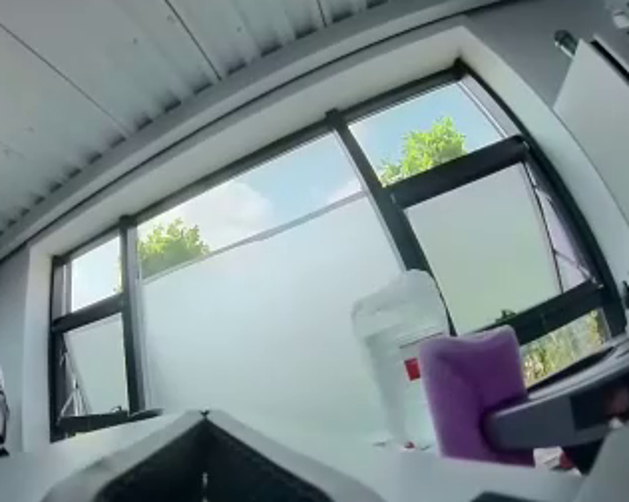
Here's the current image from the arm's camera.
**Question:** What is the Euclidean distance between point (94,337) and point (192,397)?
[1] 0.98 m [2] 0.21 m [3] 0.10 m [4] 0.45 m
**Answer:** [1]

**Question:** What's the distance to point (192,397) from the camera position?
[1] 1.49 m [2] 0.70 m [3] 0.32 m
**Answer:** [1]

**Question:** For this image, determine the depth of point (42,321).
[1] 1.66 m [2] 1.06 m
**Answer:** [1]

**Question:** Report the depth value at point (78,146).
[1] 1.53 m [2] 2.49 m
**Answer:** [1]

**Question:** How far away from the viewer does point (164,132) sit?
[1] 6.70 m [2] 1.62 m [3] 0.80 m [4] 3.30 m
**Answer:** [2]

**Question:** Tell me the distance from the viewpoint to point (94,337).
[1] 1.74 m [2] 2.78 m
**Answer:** [1]

